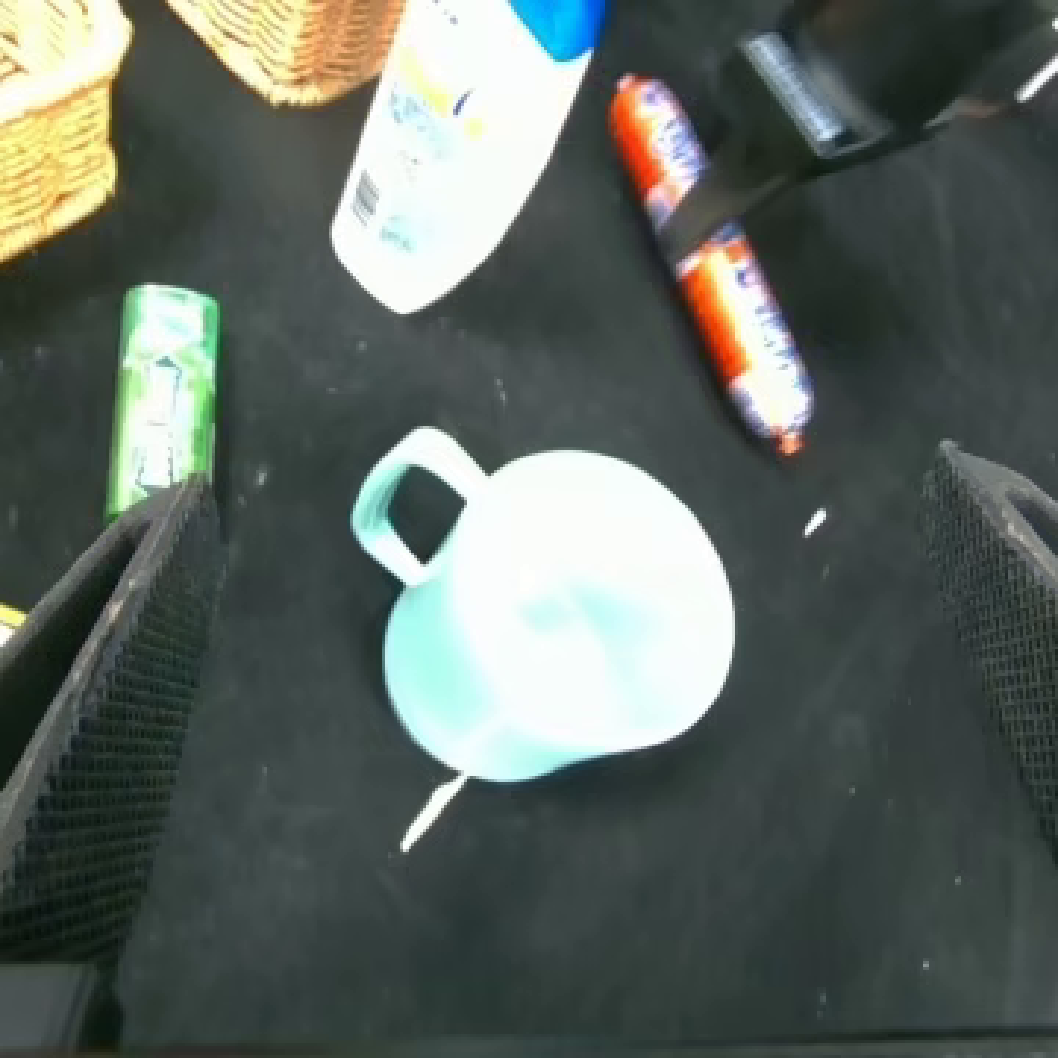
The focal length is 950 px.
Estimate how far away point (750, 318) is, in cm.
39.0
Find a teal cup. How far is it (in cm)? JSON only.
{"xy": [559, 621], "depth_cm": 23.5}
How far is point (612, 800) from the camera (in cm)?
31.6
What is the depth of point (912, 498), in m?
0.426
